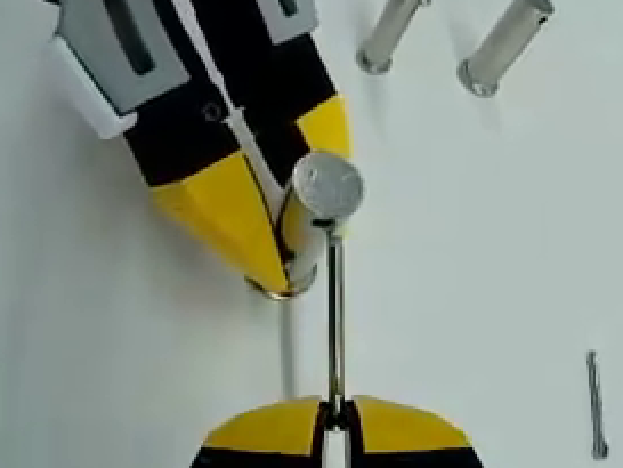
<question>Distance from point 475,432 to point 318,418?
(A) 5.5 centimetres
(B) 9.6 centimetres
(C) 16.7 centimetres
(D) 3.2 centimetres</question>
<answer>B</answer>
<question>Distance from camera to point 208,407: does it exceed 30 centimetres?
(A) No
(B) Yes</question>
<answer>A</answer>
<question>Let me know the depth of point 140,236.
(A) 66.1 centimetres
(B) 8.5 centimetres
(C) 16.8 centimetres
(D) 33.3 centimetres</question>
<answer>C</answer>
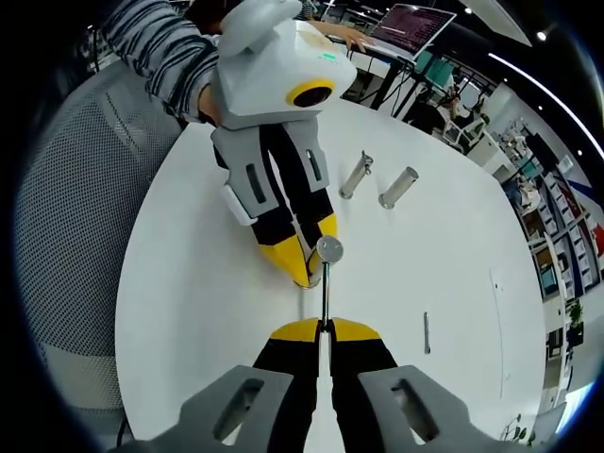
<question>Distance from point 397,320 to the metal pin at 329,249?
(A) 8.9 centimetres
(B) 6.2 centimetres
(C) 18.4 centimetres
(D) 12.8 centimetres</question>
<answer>D</answer>
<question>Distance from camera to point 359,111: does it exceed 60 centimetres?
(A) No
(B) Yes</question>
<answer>A</answer>
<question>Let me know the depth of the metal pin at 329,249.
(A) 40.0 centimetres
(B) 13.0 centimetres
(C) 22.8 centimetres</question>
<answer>B</answer>
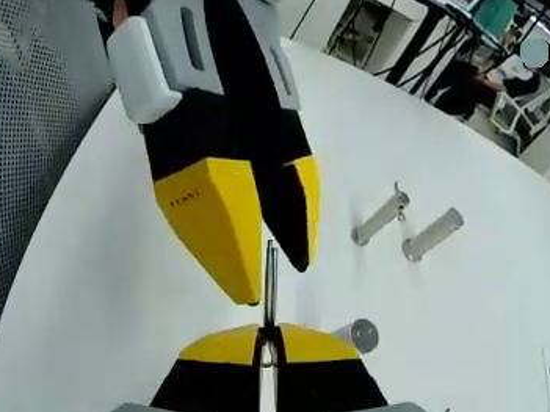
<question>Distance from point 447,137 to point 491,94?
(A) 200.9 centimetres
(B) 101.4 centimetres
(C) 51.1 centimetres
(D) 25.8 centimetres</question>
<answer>A</answer>
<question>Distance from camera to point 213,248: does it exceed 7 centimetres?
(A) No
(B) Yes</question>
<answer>B</answer>
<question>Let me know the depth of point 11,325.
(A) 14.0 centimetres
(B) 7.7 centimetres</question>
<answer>A</answer>
